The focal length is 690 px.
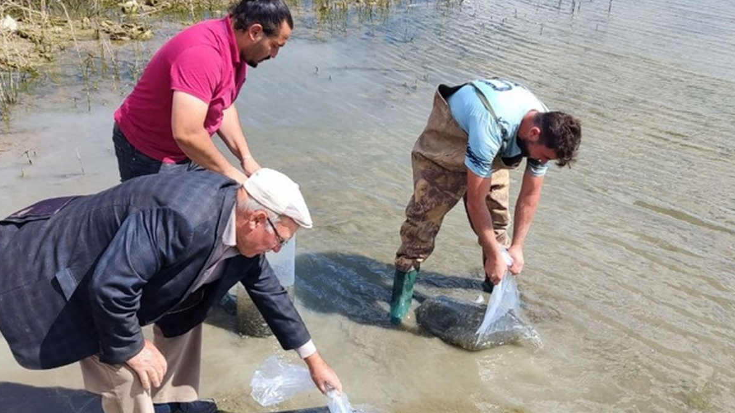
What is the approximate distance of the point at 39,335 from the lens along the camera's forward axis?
2257mm

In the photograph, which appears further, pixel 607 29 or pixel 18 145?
pixel 607 29

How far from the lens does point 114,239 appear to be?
83.2 inches

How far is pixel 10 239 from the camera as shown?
2323mm

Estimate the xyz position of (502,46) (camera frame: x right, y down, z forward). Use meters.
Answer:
(2.05, -2.43, 10.56)

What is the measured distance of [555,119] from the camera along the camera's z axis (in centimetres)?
319

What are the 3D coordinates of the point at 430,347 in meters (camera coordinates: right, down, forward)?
(0.36, 0.80, 3.95)

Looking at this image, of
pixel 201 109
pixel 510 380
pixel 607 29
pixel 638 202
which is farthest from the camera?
pixel 607 29

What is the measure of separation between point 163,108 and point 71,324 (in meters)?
1.31

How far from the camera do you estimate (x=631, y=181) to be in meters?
6.25

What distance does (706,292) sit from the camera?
15.1 ft

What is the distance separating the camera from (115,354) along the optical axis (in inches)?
89.2

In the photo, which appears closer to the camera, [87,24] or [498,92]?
[498,92]

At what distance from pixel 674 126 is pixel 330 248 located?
465 centimetres

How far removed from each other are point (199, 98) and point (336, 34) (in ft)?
26.4

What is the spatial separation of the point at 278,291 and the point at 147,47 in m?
7.50

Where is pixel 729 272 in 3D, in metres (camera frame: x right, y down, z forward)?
(2.54, 0.47, 4.87)

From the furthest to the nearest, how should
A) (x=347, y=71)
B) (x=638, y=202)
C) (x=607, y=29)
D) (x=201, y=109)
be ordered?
(x=607, y=29)
(x=347, y=71)
(x=638, y=202)
(x=201, y=109)

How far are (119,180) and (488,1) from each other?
10405 millimetres

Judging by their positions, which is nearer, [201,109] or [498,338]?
[201,109]

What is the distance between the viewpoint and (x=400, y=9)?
12.8 metres

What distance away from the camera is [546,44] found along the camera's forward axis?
35.2 feet

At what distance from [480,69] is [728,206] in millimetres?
4218
